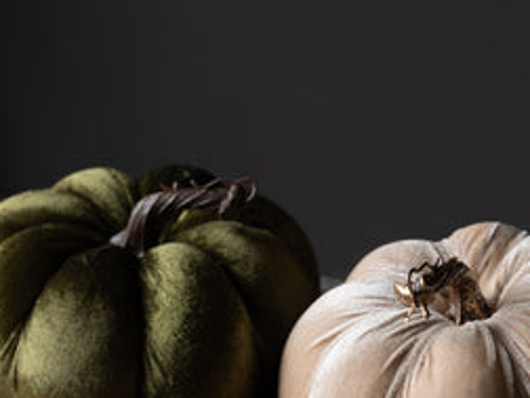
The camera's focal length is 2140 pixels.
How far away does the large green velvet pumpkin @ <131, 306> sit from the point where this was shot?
about 111.7 centimetres
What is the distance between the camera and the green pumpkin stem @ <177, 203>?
about 113.3 centimetres
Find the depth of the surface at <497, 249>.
about 111.9 centimetres
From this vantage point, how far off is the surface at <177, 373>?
about 111.0 centimetres
